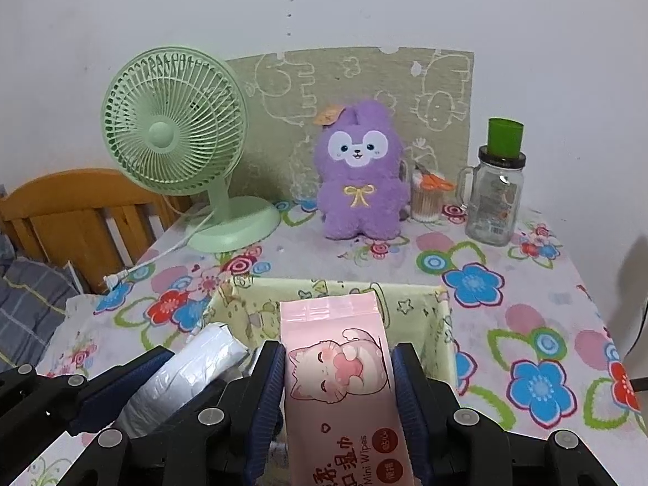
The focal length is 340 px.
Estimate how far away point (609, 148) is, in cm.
46.8
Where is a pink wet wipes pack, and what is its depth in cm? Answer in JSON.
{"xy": [348, 448], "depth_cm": 10.1}
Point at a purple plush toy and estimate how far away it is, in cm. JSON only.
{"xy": [357, 158], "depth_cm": 48.3}
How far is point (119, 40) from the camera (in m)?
0.474
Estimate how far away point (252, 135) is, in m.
0.585
